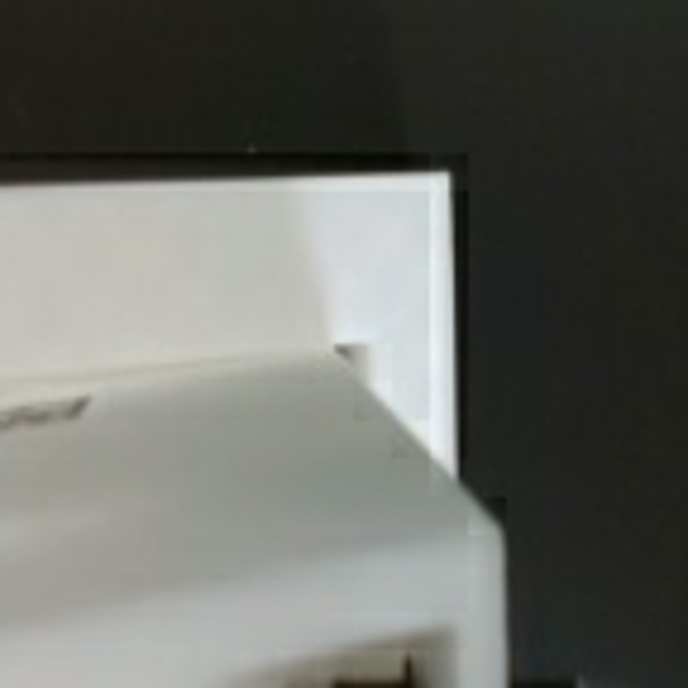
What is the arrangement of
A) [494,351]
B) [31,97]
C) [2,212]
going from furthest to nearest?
[494,351] > [31,97] > [2,212]

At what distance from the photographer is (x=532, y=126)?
202 millimetres

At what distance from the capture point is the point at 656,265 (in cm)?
21.3

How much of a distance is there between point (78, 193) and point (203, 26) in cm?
4.6

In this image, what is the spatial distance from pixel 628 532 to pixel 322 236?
11.3 cm

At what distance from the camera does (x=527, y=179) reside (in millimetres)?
202

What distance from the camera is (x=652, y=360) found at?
214 millimetres

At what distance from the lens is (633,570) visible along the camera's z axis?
216 millimetres

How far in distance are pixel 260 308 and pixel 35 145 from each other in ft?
0.189

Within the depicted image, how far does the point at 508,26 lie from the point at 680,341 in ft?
0.245

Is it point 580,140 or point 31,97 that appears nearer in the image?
point 31,97

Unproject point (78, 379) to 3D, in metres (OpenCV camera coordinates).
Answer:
(-0.051, 0.004, 0.150)

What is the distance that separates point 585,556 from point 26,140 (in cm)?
15.6

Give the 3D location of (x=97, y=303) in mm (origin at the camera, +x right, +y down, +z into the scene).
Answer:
(-47, -4, 149)

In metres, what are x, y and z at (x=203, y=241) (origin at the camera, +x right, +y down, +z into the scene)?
(-0.028, -0.012, 0.153)

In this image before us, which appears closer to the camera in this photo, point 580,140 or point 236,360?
point 236,360

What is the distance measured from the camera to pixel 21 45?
0.172 metres

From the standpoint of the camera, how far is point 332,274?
0.160 meters

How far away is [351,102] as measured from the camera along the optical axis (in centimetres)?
18.9

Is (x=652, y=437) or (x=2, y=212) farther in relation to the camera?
(x=652, y=437)

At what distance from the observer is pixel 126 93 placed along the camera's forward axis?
177mm

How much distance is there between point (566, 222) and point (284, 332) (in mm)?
90

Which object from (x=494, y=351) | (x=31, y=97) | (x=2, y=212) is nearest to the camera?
(x=2, y=212)
